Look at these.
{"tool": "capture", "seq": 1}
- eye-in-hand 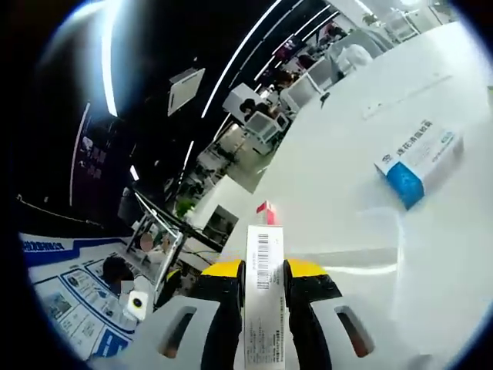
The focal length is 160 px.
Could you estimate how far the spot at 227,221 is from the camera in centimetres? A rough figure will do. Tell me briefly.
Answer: Somewhere near 218 cm.
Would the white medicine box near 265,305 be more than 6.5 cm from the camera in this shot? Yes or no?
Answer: Yes.
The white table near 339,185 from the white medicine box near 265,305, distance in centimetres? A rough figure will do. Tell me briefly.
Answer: Straight line: 24 cm.
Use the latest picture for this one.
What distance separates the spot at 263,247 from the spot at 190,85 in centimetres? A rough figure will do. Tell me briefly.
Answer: My estimate is 361 cm.
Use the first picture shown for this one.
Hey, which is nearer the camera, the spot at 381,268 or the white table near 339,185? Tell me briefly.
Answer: That's the spot at 381,268.
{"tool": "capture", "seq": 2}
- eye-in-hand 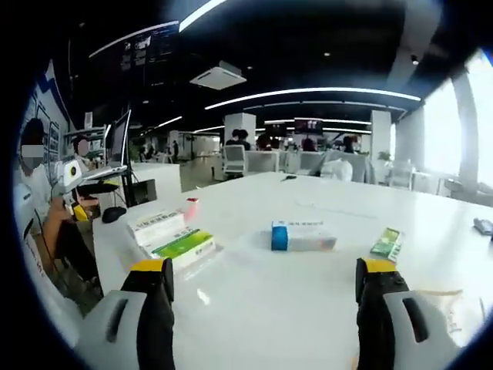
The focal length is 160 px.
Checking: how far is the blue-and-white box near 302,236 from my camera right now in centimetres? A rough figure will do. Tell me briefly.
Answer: Roughly 29 cm from the viewpoint.
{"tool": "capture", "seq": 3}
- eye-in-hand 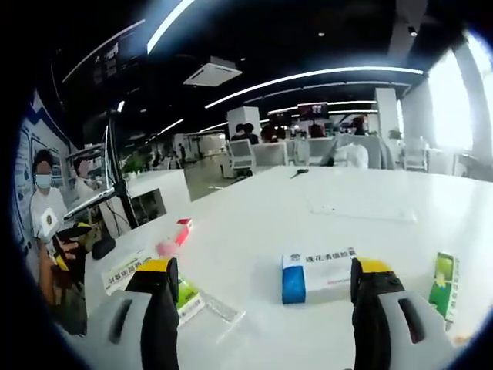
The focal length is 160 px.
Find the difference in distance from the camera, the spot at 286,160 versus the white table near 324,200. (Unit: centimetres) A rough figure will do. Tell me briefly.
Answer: The spot at 286,160 is 146 cm farther back.
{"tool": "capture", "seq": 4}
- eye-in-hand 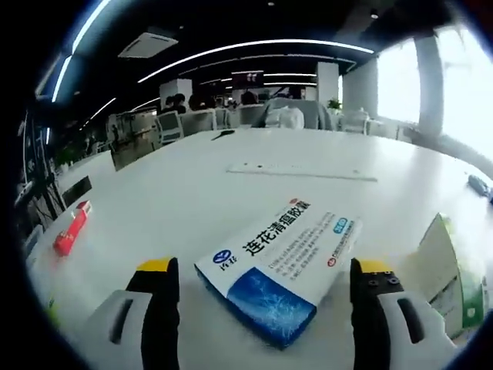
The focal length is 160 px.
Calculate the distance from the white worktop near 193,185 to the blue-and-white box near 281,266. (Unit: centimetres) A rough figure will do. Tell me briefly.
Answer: Best guess: 23 cm.
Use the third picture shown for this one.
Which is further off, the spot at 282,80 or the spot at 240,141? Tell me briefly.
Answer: Looks like the spot at 282,80.
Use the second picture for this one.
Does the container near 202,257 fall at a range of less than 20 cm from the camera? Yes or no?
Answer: No.
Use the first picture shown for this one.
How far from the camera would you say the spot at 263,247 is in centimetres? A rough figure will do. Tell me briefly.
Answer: Around 12 cm.
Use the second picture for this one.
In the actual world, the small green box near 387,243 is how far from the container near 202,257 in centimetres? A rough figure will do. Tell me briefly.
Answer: About 32 cm.
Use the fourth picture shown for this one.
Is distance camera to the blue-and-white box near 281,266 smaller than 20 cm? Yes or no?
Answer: Yes.
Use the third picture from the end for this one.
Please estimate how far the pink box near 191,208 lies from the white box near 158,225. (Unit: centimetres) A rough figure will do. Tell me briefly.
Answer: approx 20 cm
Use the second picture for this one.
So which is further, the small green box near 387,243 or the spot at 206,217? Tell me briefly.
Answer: The spot at 206,217, by depth.
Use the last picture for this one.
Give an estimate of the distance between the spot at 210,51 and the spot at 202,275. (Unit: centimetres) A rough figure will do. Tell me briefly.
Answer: ~439 cm
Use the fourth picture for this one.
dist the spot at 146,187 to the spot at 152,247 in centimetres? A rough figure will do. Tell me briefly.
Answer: approx 20 cm
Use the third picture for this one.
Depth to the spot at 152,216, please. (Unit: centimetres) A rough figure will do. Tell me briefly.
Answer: I'd estimate 185 cm.
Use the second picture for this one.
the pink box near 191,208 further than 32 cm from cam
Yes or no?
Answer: Yes.
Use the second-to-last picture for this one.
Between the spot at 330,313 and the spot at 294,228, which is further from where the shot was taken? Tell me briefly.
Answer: Farther: the spot at 294,228
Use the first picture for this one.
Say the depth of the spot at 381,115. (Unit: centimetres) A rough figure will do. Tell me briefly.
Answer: Depth: 27 cm.
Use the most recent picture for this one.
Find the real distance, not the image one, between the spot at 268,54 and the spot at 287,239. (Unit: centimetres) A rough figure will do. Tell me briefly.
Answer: They're about 531 cm apart.
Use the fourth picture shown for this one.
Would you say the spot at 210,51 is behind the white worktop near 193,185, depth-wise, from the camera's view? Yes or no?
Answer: Yes.
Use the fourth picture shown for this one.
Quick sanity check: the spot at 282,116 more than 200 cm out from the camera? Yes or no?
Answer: No.
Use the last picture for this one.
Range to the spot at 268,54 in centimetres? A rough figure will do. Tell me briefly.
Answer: Looks like 364 cm.
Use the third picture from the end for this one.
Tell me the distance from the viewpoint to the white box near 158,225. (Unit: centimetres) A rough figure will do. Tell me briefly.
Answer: Roughly 25 cm.
